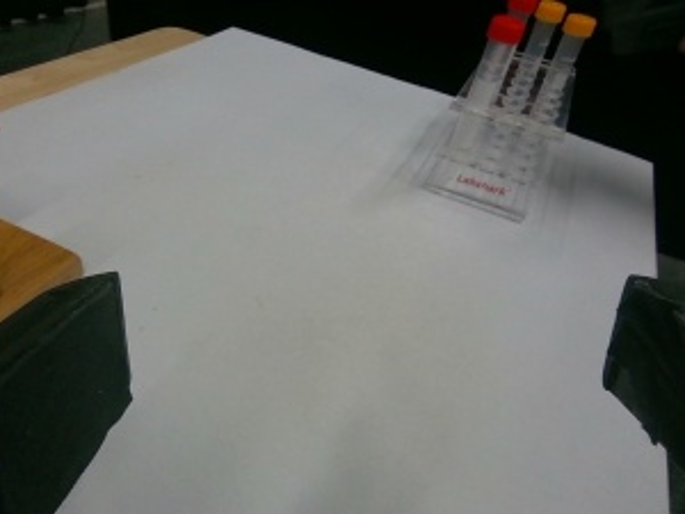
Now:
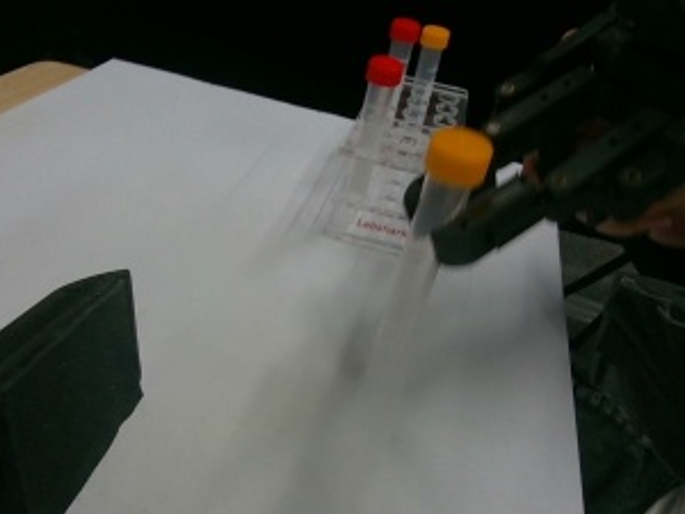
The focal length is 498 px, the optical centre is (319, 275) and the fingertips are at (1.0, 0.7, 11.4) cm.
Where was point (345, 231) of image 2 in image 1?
[445, 186]
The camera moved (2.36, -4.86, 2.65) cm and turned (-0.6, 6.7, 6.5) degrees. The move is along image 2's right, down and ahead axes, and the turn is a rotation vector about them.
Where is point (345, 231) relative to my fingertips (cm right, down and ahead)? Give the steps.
Same point in image 1: (445, 186)
Lens distortion: small
Corrected for the turn = (445, 186) rotated by (0.6, -6.7, -6.5) degrees = (374, 172)
Shift in y = 172 − 231 = -59 px
Pixels from centre = 172 − 275 = -103 px
Depth = (focal length × move down − pixels from centre × move ahead) ÷ shift = (498 × (-4.86) − (-103) × 2.65) ÷ (-59) = (-2420.28 − (-272.95)) ÷ (-59) = -2147.33 ÷ (-59) = 36.4 cm
Right of the camera = (x − centre x) × depth ÷ focal length = (345 − 319) × 36.4 ÷ 498 = 1.9 cm
Down from the camera = (y − centre y) × depth ÷ focal length = (231 − 275) × 36.4 ÷ 498 = -3.2 cm
From the fingertips = (right, down, depth) − fingertips = (1.9, -3.2, 36.4) − (1.0, 0.7, 11.4) = (0.9, -3.9, 25.0) cm
Between the fingers? no
